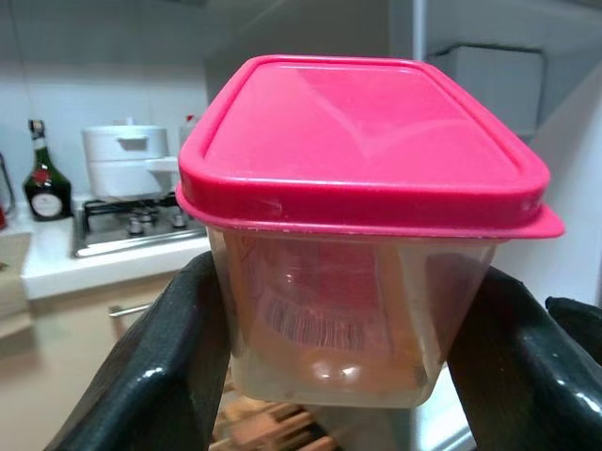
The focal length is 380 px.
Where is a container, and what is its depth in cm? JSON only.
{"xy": [362, 235], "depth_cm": 5.8}
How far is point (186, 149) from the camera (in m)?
0.066
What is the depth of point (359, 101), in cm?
8.9
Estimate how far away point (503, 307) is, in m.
0.069
